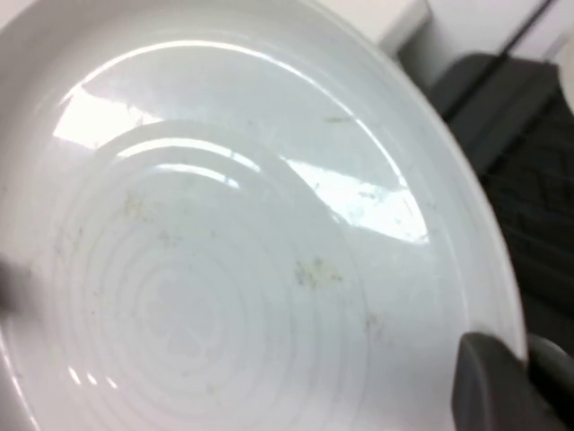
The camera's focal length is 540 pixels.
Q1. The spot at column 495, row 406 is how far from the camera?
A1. 9 cm, roughly.

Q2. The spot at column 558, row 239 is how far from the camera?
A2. 52 cm, roughly.

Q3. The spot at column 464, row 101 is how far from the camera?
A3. 72 cm, roughly.

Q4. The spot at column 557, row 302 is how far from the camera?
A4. 48 cm, roughly.

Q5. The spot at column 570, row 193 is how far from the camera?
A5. 54 cm, roughly.

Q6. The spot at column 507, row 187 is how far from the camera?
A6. 58 cm, roughly.

